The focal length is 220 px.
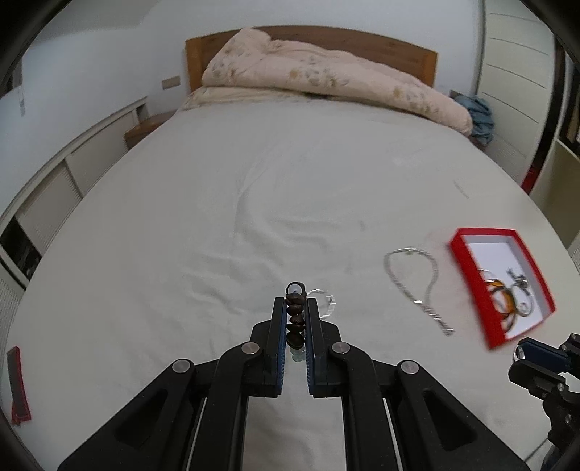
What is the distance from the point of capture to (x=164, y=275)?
0.929ft

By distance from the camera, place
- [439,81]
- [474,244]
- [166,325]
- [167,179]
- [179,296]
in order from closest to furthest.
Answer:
[166,325]
[179,296]
[474,244]
[167,179]
[439,81]

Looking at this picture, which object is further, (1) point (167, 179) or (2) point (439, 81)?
(2) point (439, 81)

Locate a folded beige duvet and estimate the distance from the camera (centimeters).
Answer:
[326,79], 90.9 centimeters

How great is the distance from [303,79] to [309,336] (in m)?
1.227

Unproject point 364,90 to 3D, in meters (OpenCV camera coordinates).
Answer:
(0.367, -0.820, 0.922)

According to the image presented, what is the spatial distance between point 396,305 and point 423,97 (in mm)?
1263

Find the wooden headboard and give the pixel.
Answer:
(398, 47)

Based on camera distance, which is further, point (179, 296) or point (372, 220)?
point (372, 220)

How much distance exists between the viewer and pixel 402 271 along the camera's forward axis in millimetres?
291

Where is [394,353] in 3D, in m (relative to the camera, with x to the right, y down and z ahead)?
(0.114, 0.122, 0.215)

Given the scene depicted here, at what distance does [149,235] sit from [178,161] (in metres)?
0.302

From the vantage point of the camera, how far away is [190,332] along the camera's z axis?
0.230 meters

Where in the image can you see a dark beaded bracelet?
(294, 319)

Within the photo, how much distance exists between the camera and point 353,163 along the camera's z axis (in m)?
0.501

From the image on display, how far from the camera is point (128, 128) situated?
1150mm

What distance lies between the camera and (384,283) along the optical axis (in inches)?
10.97

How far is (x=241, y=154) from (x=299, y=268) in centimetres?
38.7

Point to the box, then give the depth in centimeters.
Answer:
(471, 275), 26.3 centimeters

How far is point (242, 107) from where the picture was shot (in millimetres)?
910

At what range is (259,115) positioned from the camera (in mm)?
797
